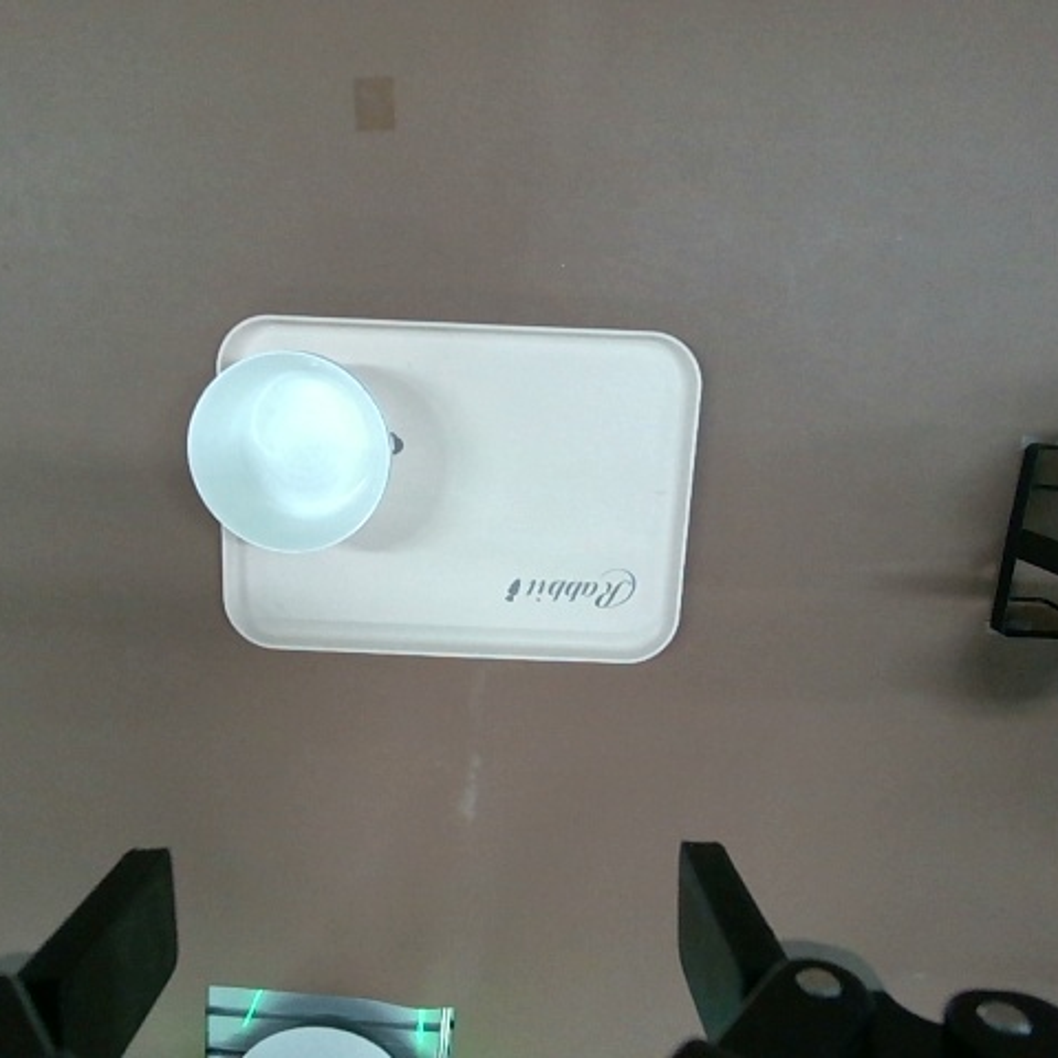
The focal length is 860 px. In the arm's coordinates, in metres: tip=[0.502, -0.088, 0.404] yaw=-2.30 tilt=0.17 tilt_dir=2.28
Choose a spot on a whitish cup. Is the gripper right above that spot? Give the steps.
Whitish cup: pixel (287, 455)
Where the gripper would land: (482, 476)
Error right in the image ~ -0.123 m
Error up in the image ~ 0.019 m
Image right, in the arm's axes = (cos(yaw), sin(yaw)) = (cos(-2.30), sin(-2.30)) = (-0.666, -0.746)
Image up, in the arm's axes = (-sin(yaw), cos(yaw)) = (0.746, -0.666)
Move = error right * image right + error up * image up = -0.123 * (-0.666, -0.746) + 0.019 * (0.746, -0.666) = (0.096, 0.079) m
New position = tip + move = (0.502, -0.088) + (0.096, 0.079) = (0.598, -0.009) m
Distance to move = sqrt(0.096**2 + 0.079**2) = 0.124 m
Lined up (within 0.02 m)? 0.124 >= 0.02, so no
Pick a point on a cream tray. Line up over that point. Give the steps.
Cream tray: pixel (523, 474)
Where the gripper would land: (482, 476)
Error right in the image ~ 0.027 m
Error up in the image ~ 0.000 m
Image right, in the arm's axes = (cos(yaw), sin(yaw)) = (cos(-2.30), sin(-2.30)) = (-0.666, -0.746)
Image up, in the arm's axes = (-sin(yaw), cos(yaw)) = (0.746, -0.666)
Move = error right * image right + error up * image up = 0.027 * (-0.666, -0.746) + 0.000 * (0.746, -0.666) = (-0.018, -0.020) m
New position = tip + move = (0.502, -0.088) + (-0.018, -0.020) = (0.484, -0.108) m
Distance to move = sqrt((-0.018)**2 + (-0.020)**2) = 0.027 m
Lined up already (within 0.02 m)? 0.027 >= 0.02, so no
